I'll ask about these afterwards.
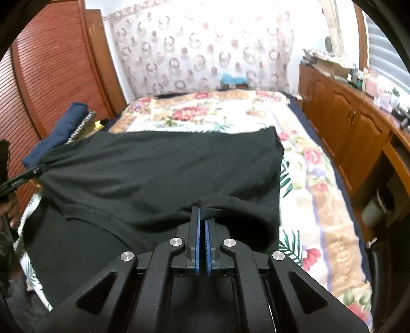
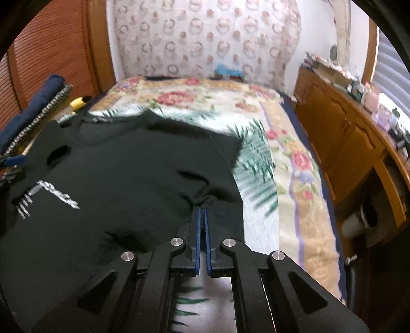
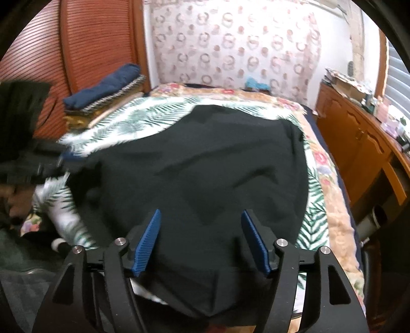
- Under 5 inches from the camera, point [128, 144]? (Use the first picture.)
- no
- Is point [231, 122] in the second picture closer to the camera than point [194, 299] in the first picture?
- no
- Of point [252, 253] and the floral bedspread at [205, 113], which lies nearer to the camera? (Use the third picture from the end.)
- point [252, 253]
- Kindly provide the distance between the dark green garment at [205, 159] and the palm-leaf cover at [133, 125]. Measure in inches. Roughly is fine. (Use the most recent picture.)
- about 9 inches
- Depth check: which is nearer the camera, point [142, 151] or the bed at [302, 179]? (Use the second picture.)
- point [142, 151]
